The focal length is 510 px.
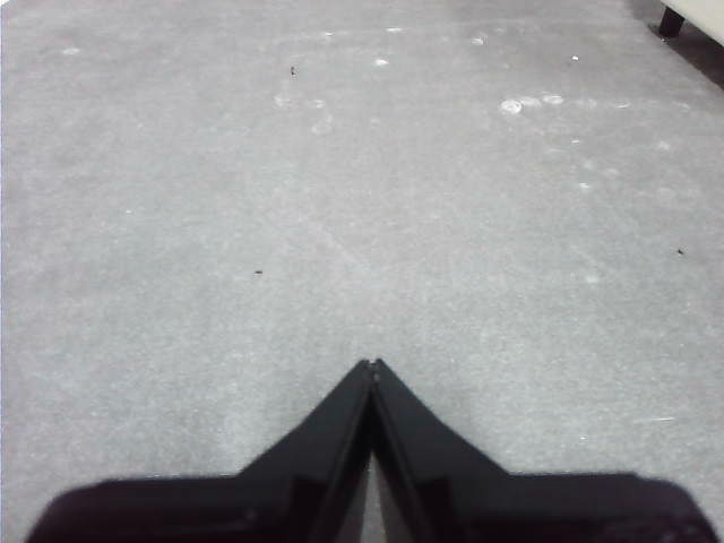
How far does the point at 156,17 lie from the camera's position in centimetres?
53.6

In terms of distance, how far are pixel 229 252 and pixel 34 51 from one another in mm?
371

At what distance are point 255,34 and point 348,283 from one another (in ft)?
1.16

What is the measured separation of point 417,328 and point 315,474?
161mm

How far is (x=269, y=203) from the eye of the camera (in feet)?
1.00

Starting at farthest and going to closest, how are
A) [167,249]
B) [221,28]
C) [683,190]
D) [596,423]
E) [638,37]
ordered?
[221,28] > [638,37] > [683,190] > [167,249] > [596,423]

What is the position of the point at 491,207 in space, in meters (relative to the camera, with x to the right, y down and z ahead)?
(0.071, -0.038, 0.300)

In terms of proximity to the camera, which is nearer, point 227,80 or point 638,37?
point 227,80

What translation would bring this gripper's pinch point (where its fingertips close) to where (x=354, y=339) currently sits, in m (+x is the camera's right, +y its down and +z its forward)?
(-0.008, 0.001, 0.109)

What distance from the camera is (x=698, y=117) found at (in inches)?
14.54

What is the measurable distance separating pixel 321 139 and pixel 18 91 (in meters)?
0.27

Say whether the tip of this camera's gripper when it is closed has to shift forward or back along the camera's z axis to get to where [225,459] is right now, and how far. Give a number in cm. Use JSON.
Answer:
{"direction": "forward", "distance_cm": 7.0}

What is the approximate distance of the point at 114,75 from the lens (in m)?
0.44

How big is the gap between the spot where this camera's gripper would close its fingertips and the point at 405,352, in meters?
0.10

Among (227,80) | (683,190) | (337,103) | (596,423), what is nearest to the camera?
(596,423)

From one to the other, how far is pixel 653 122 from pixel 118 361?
0.37m

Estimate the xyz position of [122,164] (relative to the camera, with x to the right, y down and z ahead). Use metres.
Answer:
(-0.162, -0.071, 0.338)

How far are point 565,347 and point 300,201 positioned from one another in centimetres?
16.8

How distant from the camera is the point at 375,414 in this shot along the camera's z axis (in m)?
0.11

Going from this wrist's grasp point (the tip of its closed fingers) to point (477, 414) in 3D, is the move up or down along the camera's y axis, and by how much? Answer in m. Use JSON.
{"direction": "down", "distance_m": 0.027}

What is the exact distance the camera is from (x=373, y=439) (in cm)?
11.5

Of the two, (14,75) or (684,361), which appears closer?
(684,361)

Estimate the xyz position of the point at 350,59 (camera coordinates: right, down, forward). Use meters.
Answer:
(-0.018, -0.188, 0.454)

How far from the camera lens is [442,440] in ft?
0.29

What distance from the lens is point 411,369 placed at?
0.723 feet

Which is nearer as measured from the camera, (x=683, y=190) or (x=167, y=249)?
(x=167, y=249)

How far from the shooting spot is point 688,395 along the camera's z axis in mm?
209
